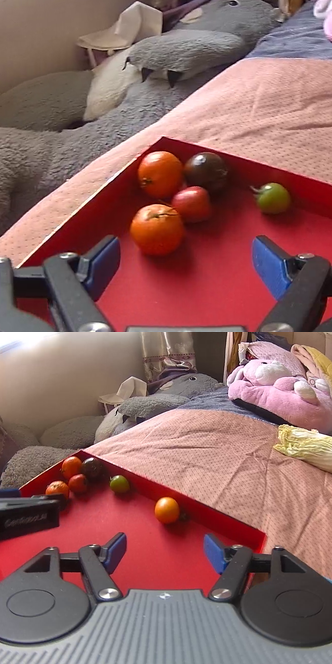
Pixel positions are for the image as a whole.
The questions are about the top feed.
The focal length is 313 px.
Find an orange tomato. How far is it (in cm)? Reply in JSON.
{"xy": [160, 174], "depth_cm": 25.9}
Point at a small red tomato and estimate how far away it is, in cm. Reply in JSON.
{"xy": [192, 203], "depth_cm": 24.1}
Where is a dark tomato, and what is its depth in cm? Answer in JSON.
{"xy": [207, 172], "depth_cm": 25.8}
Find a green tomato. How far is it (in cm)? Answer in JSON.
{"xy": [273, 198], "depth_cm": 24.8}
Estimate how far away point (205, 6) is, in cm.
116.9
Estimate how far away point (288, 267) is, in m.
0.103
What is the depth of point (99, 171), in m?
0.324
